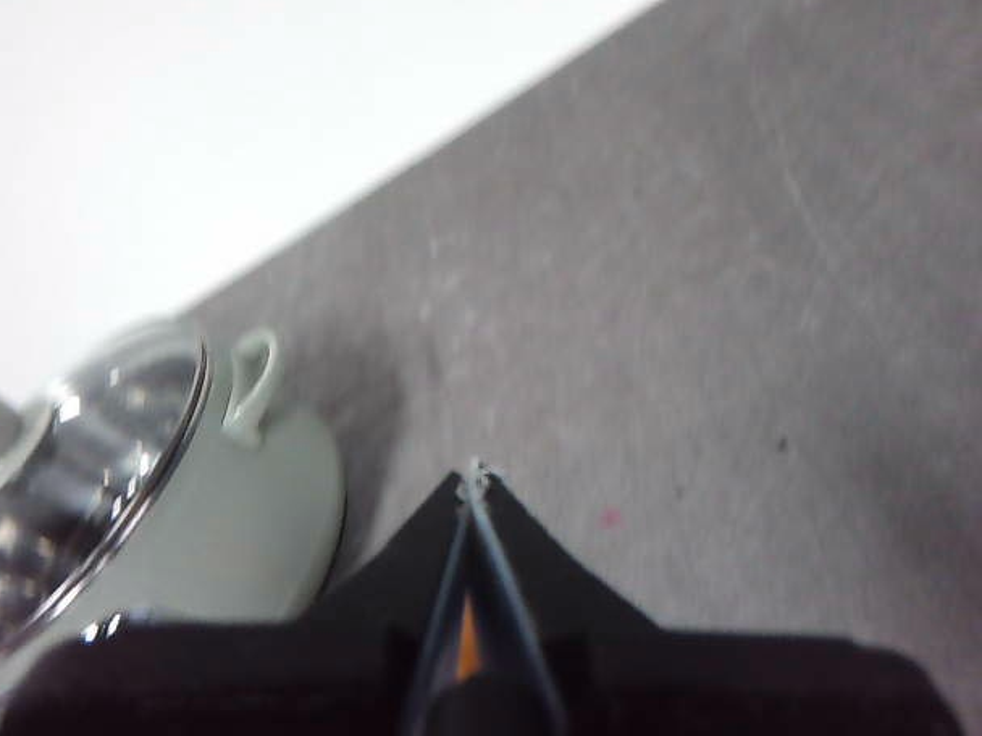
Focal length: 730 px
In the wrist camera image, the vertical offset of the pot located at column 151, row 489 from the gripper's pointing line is 4.7 inches down.
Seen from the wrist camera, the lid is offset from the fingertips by 10.4 inches to the left.
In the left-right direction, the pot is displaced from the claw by 6.2 inches to the left.
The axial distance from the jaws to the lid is 11.0 inches.
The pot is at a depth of 13.9 inches.
